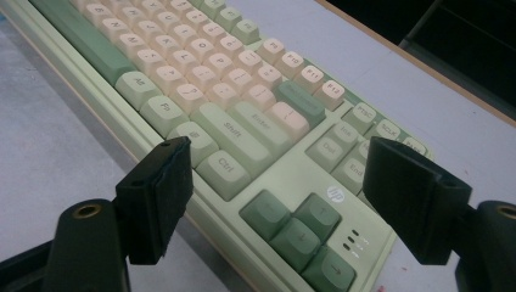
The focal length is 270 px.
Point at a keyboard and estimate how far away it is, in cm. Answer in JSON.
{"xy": [173, 67], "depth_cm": 16.3}
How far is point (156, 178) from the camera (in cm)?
6.8
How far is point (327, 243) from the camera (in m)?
0.125
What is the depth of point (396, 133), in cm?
17.4
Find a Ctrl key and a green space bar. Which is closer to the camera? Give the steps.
Ctrl key: pixel (223, 173), depth ≈ 12.7 cm
Green space bar: pixel (88, 40), depth ≈ 15.7 cm
Compare the depths: 12.7 < 15.7
Closer to the camera: Ctrl key
